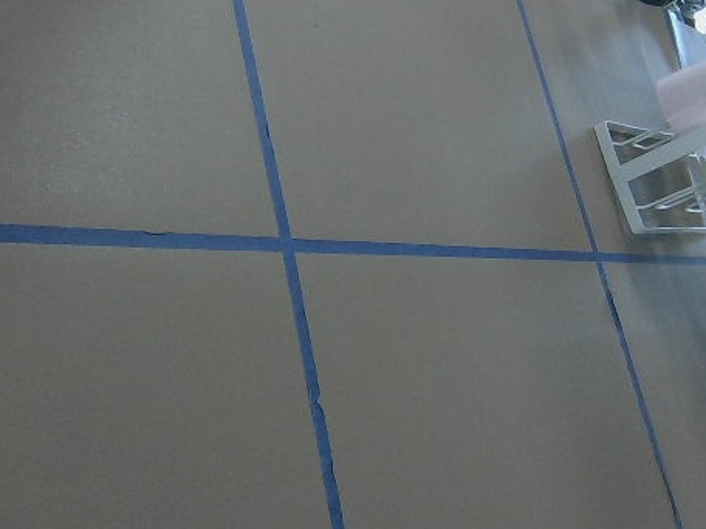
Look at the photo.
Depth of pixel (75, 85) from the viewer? Relative to the camera, pixel (75, 85) sits at a depth of 40.2 centimeters.
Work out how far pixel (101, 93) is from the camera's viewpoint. The camera is separated from pixel (101, 93) by 41.2 centimeters.
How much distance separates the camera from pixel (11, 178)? Along the camera's viewing axis, pixel (11, 178) is 36.1 centimeters out.
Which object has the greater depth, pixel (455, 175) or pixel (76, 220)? Of the pair pixel (455, 175) and pixel (76, 220), the one farther out is pixel (455, 175).
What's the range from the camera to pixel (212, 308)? In camera coordinates, pixel (212, 308) has a depth of 41.8 centimeters.
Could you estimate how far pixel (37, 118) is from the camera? In this image, the depth of pixel (37, 118) is roughly 38.0 centimeters.
